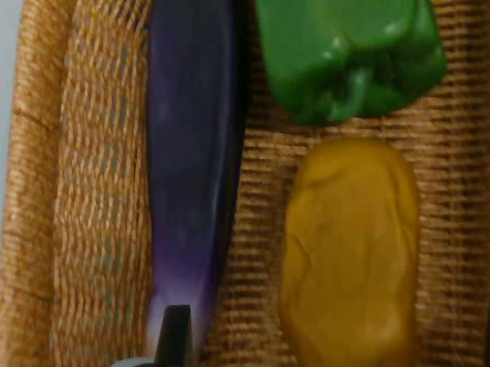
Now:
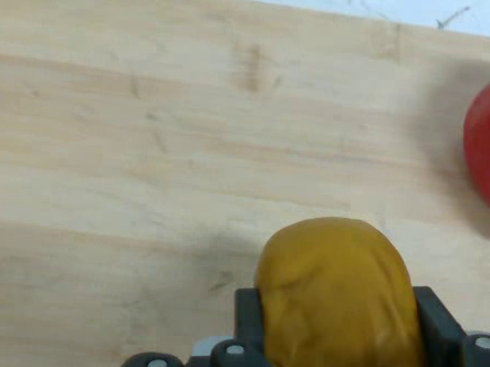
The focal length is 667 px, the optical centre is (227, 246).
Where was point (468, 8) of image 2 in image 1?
out of view
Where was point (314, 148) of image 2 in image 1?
out of view
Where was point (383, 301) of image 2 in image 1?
moved
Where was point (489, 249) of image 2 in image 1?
out of view
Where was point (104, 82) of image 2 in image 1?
out of view
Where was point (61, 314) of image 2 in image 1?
out of view
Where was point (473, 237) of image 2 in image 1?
out of view
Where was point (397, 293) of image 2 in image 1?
moved
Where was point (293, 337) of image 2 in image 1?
moved
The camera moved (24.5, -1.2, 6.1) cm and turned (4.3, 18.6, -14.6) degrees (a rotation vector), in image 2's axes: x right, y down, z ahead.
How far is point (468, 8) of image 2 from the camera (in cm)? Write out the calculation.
In image 1: out of view, so can't triangulate
Depth by eye: about 29.6 cm
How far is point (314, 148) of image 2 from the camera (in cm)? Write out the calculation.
In image 1: out of view, so can't triangulate
Depth by eye: about 25.8 cm
